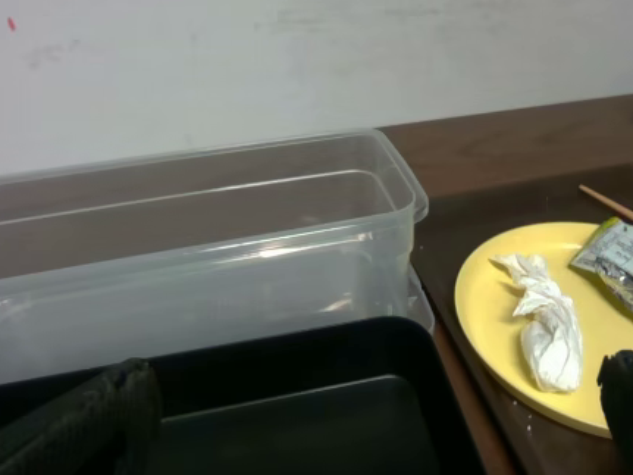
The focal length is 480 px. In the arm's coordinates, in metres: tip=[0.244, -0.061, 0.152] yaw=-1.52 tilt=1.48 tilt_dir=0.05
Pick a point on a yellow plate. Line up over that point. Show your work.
Yellow plate: at (614, 333)
Where the gripper would land: below the image
Offset right in the image ≈ 0.152 m
Offset up in the image ≈ 0.157 m
Image right, in the arm's axes = (cos(yaw), sin(yaw)) = (cos(-1.52), sin(-1.52)) = (0.051, -0.999)
Image up, in the arm's axes = (-sin(yaw), cos(yaw)) = (0.999, 0.051)
Move = offset right × image right + offset up × image up = 0.152 × (0.051, -0.999) + 0.157 × (0.999, 0.051) = (0.165, -0.144) m
Target = tip + move = (0.244, -0.061) + (0.165, -0.144) = (0.409, -0.205) m
Length of the move = √(0.165² + (-0.144)²) = 0.219 m
Lined up before the move (within 0.02 m)? 0.219 ≥ 0.02, so no
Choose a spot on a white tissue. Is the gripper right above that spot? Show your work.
White tissue: at (552, 344)
Where the gripper would land: below the image
Offset right in the image ≈ 0.099 m
Offset up in the image ≈ 0.128 m
Image right, in the arm's axes = (cos(yaw), sin(yaw)) = (cos(-1.52), sin(-1.52)) = (0.051, -0.999)
Image up, in the arm's axes = (-sin(yaw), cos(yaw)) = (0.999, 0.051)
Move = offset right × image right + offset up × image up = 0.099 × (0.051, -0.999) + 0.128 × (0.999, 0.051) = (0.133, -0.092) m
Target = tip + move = (0.244, -0.061) + (0.133, -0.092) = (0.377, -0.153) m
Length of the move = √(0.133² + (-0.092)²) = 0.162 m
Lined up (within 0.02 m)? 0.162 ≥ 0.02, so no
